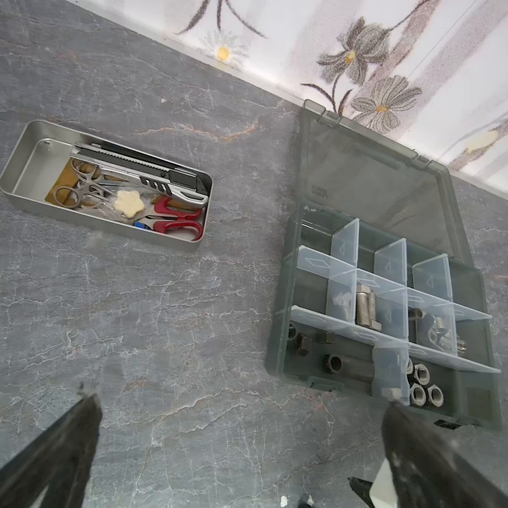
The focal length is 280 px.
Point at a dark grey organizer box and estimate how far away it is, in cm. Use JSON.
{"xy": [276, 348], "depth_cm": 29.0}
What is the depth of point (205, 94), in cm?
40.3
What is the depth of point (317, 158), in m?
0.42
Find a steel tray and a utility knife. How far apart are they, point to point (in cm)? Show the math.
Steel tray: pixel (36, 167), depth: about 29.8 cm
Utility knife: pixel (141, 175), depth: about 31.2 cm
Gap in the image plane: about 10.6 cm
Depth gap = 31.2 - 29.8 = 1.4 cm
Distance = sqrt(gap in the image plane^2 + depth gap^2) = sqrt(10.6^2 + 1.4^2) = 10.7 cm
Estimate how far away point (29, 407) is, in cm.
24.2
